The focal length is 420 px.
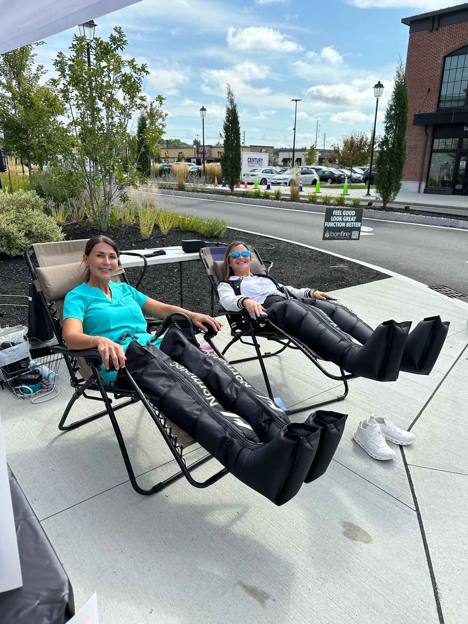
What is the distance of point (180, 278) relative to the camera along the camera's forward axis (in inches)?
187

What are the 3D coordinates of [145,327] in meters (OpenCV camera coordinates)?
(-0.59, 0.10, 2.80)

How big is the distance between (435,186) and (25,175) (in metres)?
20.3

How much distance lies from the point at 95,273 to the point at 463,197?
2259 cm

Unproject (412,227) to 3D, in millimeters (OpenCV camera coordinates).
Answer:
(5308, -2496, 12531)

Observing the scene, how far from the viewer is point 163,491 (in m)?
2.29

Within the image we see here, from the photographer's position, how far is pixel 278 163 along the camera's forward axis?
76062 millimetres

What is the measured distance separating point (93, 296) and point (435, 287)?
17.9ft

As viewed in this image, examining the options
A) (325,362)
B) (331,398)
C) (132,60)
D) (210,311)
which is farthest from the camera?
(132,60)

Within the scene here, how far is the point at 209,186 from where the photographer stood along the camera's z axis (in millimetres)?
26781

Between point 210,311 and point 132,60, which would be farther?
point 132,60

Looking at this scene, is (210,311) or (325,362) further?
(210,311)

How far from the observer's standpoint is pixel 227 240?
8938 mm

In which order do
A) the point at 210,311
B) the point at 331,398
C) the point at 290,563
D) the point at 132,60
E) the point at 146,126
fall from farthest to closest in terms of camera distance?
the point at 146,126 > the point at 132,60 > the point at 210,311 > the point at 331,398 > the point at 290,563

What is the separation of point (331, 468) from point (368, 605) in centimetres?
82

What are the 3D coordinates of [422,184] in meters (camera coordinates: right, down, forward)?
(10.54, -7.11, 23.55)

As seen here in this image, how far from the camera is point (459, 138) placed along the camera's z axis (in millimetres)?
21531

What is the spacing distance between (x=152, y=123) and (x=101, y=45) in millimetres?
1626

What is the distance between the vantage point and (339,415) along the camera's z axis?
5.67ft

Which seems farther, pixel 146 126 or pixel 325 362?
pixel 146 126

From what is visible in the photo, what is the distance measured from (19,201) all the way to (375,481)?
7.24 m

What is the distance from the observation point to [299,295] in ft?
11.5

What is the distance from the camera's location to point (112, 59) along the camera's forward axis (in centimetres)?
748
